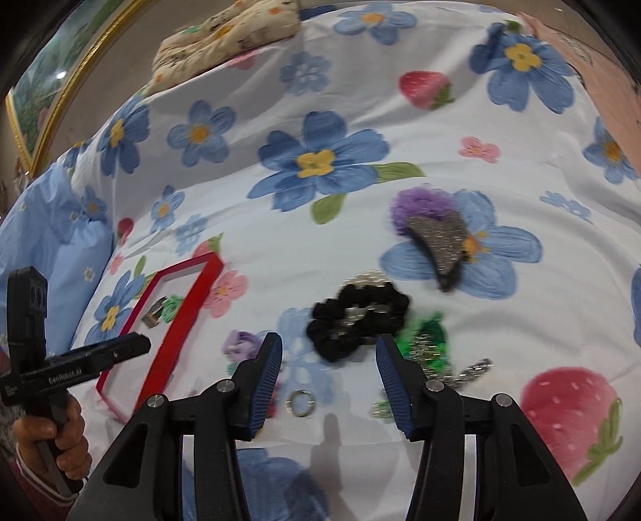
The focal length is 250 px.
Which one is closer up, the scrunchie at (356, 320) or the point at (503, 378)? The point at (503, 378)
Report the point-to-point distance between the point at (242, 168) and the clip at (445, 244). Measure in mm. About 476 millimeters
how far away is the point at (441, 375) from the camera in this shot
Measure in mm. About 153 millimeters
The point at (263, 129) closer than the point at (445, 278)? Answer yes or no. No
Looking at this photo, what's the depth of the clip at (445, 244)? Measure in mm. About 208 millimeters
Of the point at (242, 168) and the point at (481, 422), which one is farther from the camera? The point at (242, 168)
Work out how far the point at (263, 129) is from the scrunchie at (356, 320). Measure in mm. About 468 millimeters
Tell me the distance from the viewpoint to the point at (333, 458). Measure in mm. About 137 millimeters
